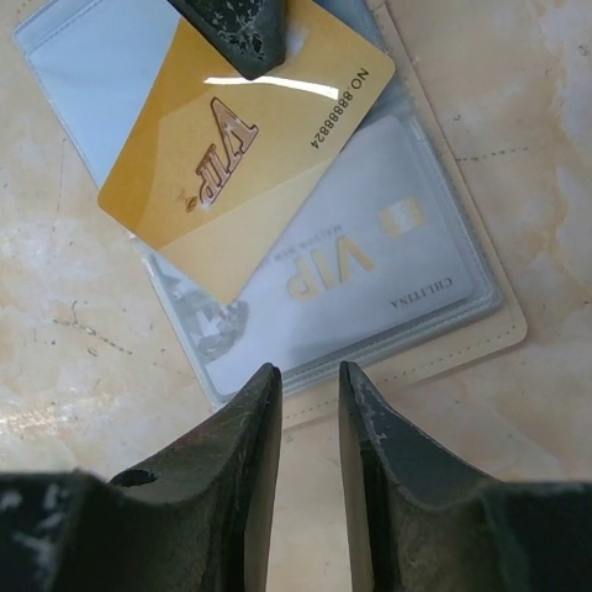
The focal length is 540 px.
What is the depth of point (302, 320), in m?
0.16
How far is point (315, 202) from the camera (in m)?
0.15
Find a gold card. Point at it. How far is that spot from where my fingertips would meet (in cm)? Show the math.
Where the fingertips would meet: at (309, 373), depth ≈ 14.9 cm
Gold card: at (233, 144), depth ≈ 15.1 cm
Ahead = object depth - fingertip depth = 15.1 - 14.9 = 0.2 cm
Right of the fingertips ≈ -2.2 cm
Down from the fingertips ≈ -6.4 cm
Distance = sqrt(ahead^2 + right^2 + down^2) = sqrt(0.2^2 + (-2.2)^2 + (-6.4)^2) = 6.8 cm
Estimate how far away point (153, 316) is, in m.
0.18
